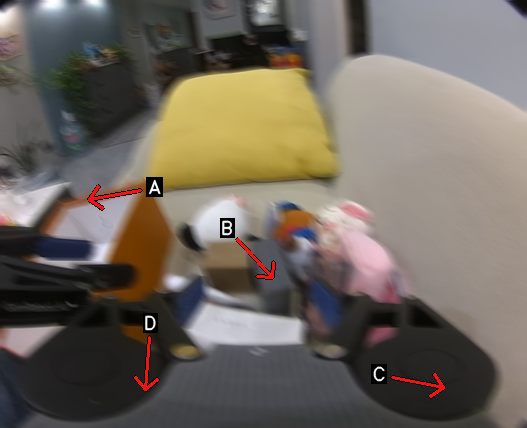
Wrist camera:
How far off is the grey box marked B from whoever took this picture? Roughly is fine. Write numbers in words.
Twenty-four centimetres
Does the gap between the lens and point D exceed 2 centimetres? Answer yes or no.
Yes
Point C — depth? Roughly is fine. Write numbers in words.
Four centimetres
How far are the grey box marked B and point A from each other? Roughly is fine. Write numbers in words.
Thirty-four centimetres
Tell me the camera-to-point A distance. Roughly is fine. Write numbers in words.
Thirty-four centimetres
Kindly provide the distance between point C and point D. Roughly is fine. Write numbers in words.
Seven centimetres
